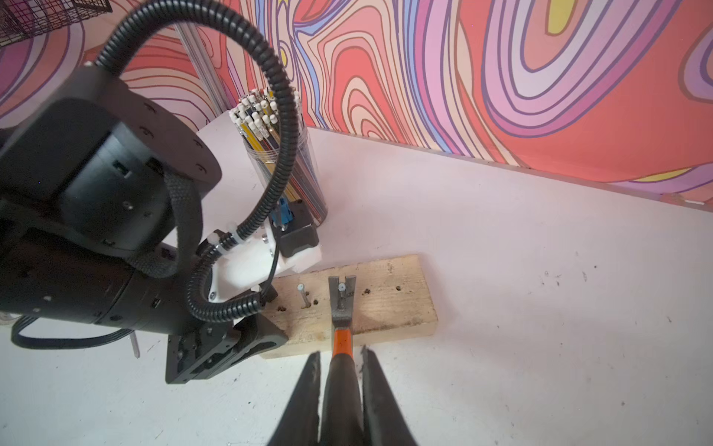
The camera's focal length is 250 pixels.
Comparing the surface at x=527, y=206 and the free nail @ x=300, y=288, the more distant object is the surface at x=527, y=206.
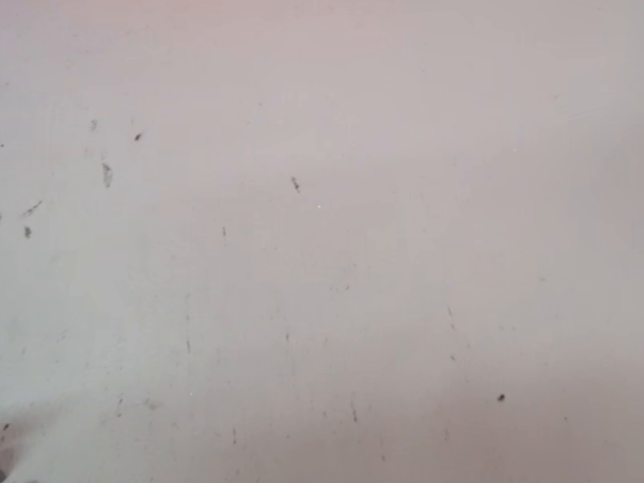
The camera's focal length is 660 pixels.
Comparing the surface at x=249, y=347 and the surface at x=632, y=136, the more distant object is the surface at x=632, y=136.
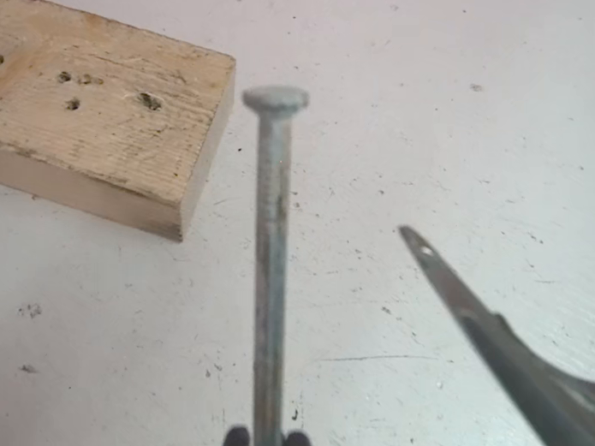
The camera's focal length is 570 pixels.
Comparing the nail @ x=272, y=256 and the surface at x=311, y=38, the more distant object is the surface at x=311, y=38.
